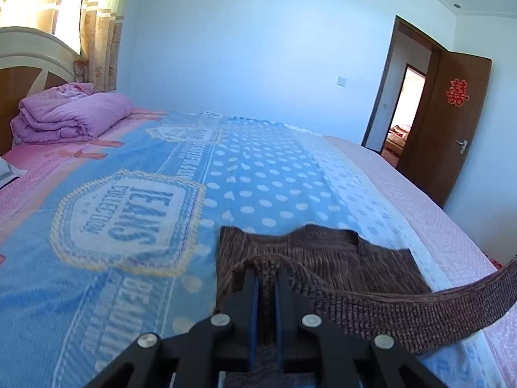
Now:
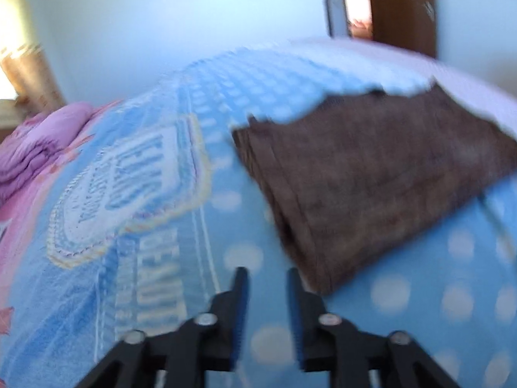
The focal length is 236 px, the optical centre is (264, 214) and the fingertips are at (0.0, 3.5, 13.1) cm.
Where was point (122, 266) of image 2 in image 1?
[106, 289]
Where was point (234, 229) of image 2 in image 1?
[187, 306]
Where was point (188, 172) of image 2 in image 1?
[177, 244]
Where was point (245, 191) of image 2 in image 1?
[207, 282]
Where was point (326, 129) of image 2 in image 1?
[291, 260]
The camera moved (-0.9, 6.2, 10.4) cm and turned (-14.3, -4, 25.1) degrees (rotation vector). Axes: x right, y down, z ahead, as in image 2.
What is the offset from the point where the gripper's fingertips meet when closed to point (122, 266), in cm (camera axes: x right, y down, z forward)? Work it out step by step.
Same point in image 1: (106, 289)
Lens distortion: too large to triangulate
Estimated depth ≈ 20.0 cm
Right of the camera ≈ -14.2 cm
Down from the camera ≈ 5.2 cm
Offset = (right, down, depth) - fingertips = (-14.2, 5.2, 20.0) - (0.0, 3.5, 13.1) = (-14.2, 1.7, 6.9) cm
Would closing now pinch that exact spot? no
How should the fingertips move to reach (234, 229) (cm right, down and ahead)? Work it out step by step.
Same point in image 1: (187, 306)
Lens distortion: too large to triangulate
Estimated depth ≈ 20.9 cm
Right of the camera = (x - centre x) * depth / focal length = (234 - 264) * 20.9 / 236 = -2.7 cm
Down from the camera = (y - centre y) * depth / focal length = (229 - 214) * 20.9 / 236 = 1.3 cm
Offset = (right, down, depth) - fingertips = (-2.7, 1.3, 20.9) - (0.0, 3.5, 13.1) = (-2.7, -2.2, 7.8) cm
Would closing now pinch that exact spot? no
